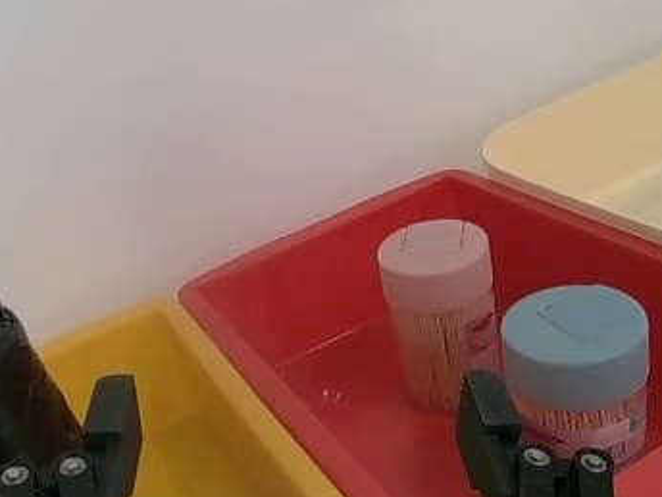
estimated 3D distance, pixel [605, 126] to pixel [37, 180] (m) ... 0.353
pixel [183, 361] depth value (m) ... 0.378
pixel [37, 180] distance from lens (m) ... 0.418
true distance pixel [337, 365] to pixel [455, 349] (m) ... 0.093
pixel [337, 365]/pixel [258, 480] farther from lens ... pixel [337, 365]
